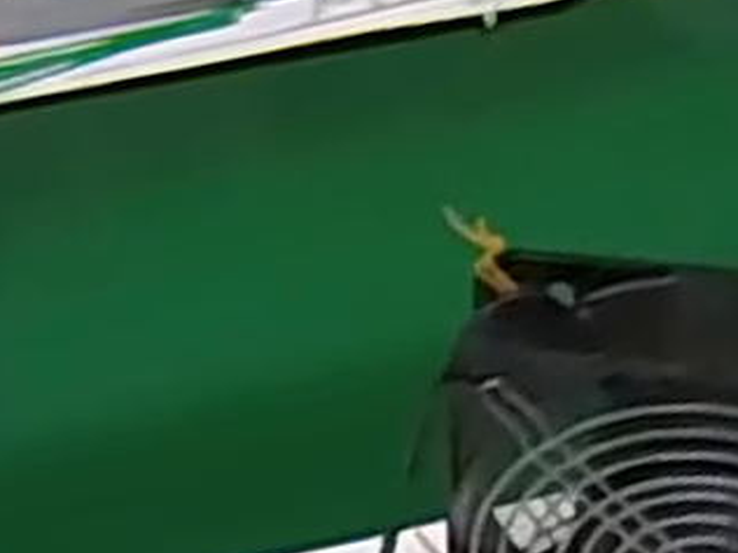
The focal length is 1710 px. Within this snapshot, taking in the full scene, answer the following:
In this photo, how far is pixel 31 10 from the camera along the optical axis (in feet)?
3.27

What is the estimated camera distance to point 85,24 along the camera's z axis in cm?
100.6

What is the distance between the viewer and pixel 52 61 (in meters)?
0.94

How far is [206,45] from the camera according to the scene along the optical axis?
0.96m

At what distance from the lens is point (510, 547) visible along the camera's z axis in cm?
53.0

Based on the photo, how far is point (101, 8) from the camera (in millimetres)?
1007
